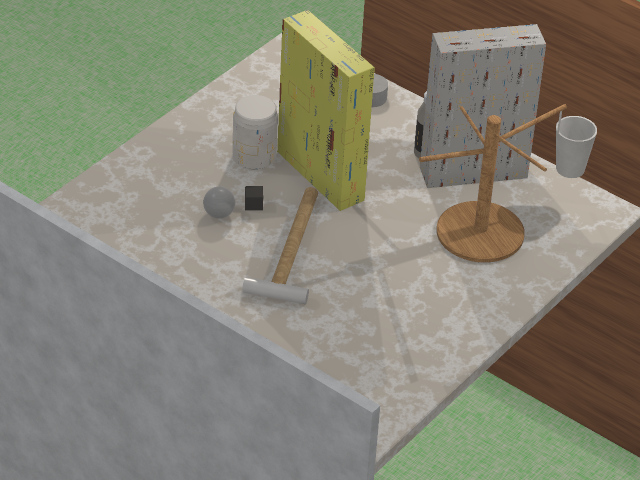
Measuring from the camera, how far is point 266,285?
3.72 meters

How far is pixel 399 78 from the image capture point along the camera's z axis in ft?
15.07

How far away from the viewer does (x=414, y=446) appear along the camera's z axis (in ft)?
15.49

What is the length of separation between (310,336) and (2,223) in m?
0.56

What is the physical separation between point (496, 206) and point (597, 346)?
813mm

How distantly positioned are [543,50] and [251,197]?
22.56 inches

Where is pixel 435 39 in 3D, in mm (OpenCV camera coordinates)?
(200, -347, 3796)

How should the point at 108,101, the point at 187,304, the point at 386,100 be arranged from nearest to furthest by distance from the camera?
the point at 187,304 < the point at 386,100 < the point at 108,101

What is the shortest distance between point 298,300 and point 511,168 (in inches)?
20.50

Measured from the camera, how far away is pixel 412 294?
3756 millimetres

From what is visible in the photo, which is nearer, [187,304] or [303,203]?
[187,304]

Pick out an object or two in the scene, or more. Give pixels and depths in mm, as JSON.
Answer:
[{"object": "block", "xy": [253, 197], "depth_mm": 3881}, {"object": "box", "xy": [483, 92], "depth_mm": 3845}]

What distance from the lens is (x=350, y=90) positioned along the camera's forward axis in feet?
12.25

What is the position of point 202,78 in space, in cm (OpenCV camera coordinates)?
(-30.3, -41.6, 566.0)

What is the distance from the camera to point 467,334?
3688 mm

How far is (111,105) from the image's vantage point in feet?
18.24

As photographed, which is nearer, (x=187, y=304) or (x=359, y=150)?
(x=187, y=304)

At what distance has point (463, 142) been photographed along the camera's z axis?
3913mm
